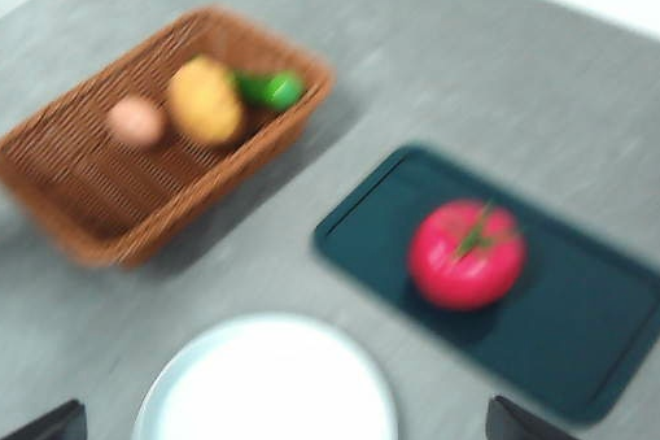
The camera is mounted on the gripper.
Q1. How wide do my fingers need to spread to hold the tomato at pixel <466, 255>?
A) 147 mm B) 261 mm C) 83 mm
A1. C

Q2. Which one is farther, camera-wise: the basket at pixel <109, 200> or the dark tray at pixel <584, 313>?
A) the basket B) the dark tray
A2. A

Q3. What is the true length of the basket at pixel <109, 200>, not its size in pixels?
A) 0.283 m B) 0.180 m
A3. A

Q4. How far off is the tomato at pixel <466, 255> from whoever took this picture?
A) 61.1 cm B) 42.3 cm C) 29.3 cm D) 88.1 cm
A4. B

